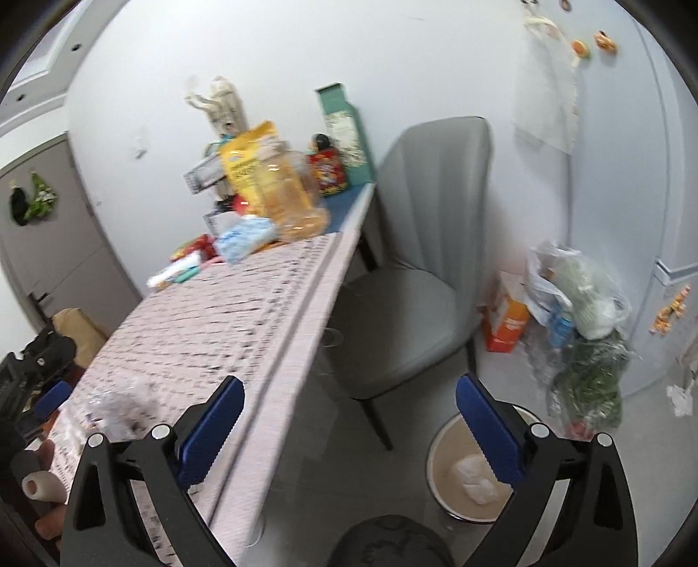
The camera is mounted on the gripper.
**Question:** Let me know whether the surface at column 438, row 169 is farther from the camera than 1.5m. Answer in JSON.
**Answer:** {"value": false}

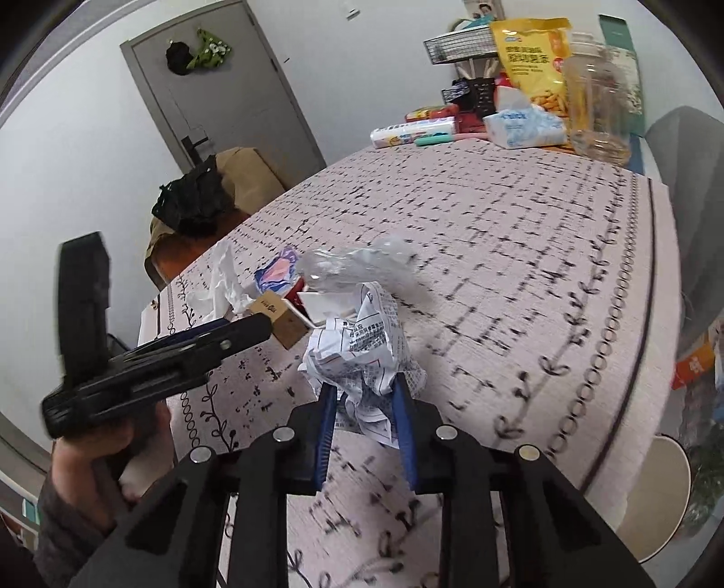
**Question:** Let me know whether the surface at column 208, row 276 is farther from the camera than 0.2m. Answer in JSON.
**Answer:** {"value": true}

